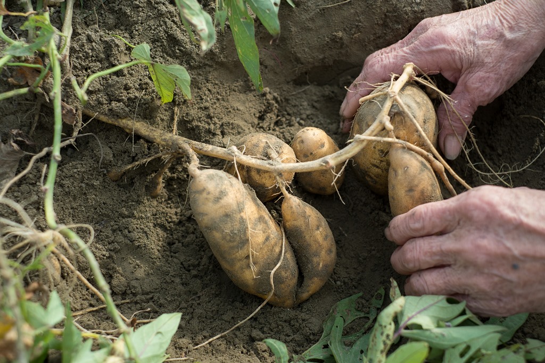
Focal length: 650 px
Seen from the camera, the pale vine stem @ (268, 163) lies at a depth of 56 centimetres.
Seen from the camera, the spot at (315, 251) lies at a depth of 59 centimetres.
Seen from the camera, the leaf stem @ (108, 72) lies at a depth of 54 centimetres.
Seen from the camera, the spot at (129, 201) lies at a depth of 61 centimetres.
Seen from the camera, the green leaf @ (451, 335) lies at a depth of 48 centimetres.
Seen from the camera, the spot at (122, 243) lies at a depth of 59 centimetres.
